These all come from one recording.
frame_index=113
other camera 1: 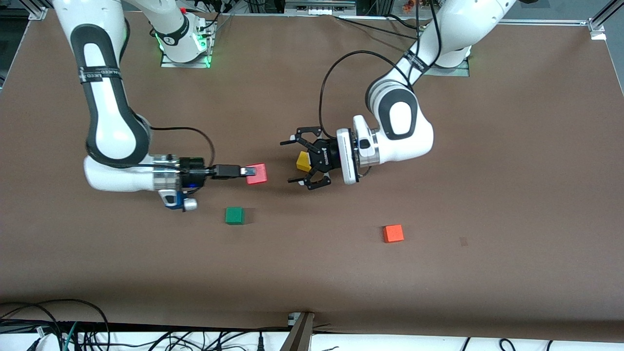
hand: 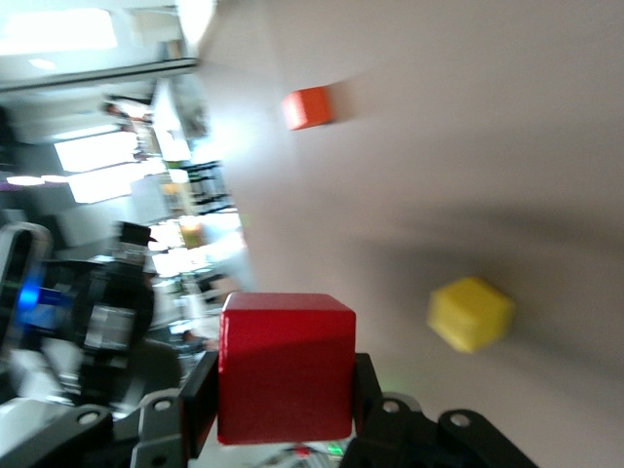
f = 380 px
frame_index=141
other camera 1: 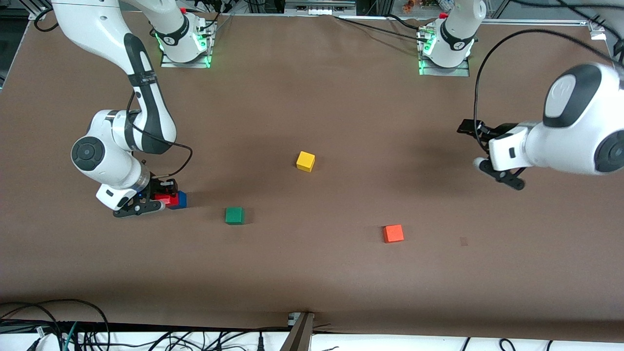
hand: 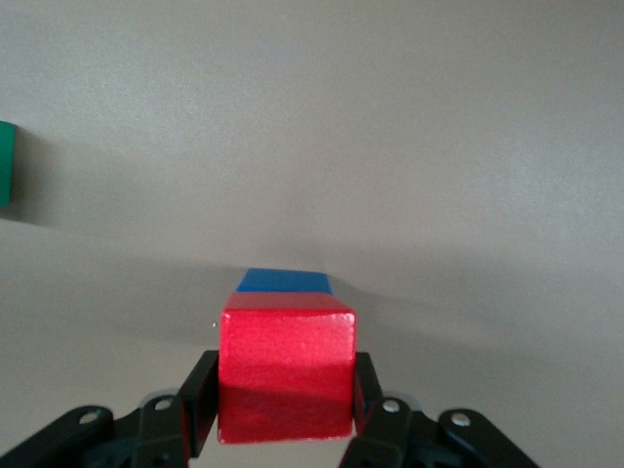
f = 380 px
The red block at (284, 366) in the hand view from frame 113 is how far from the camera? 138 mm
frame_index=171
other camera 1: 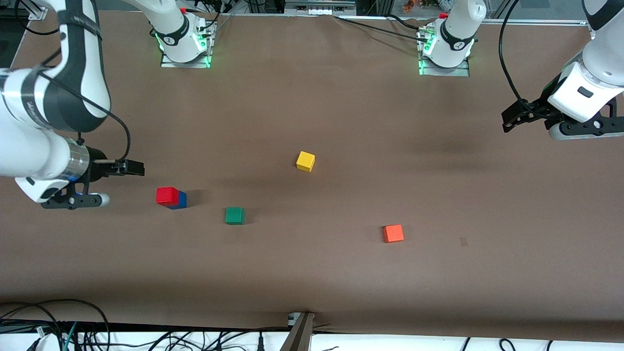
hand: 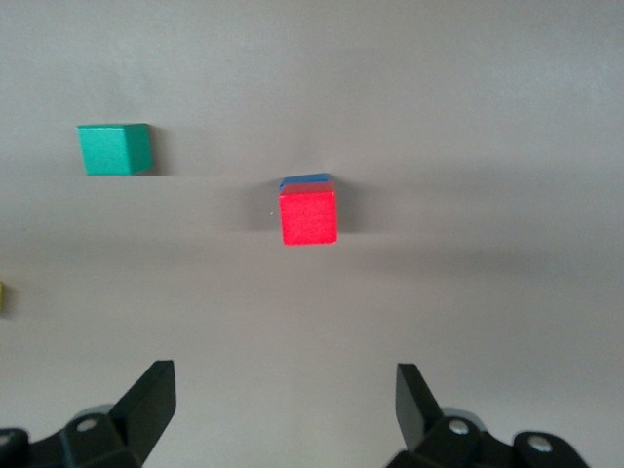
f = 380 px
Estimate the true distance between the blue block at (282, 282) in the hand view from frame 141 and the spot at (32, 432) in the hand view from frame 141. 194 mm
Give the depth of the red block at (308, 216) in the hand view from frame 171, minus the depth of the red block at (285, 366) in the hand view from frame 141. 201 mm
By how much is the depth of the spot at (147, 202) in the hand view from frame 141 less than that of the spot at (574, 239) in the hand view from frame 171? 203 mm
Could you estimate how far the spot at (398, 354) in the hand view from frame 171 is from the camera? 483 mm
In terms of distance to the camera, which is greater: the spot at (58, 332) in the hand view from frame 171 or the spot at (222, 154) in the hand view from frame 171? the spot at (58, 332) in the hand view from frame 171
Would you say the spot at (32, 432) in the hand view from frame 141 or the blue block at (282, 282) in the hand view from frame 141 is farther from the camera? the spot at (32, 432) in the hand view from frame 141
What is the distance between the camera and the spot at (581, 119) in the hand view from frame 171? 389 mm
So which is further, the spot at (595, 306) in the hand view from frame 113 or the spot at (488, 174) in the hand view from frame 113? the spot at (488, 174) in the hand view from frame 113
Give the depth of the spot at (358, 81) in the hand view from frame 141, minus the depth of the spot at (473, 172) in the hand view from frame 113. -130 mm
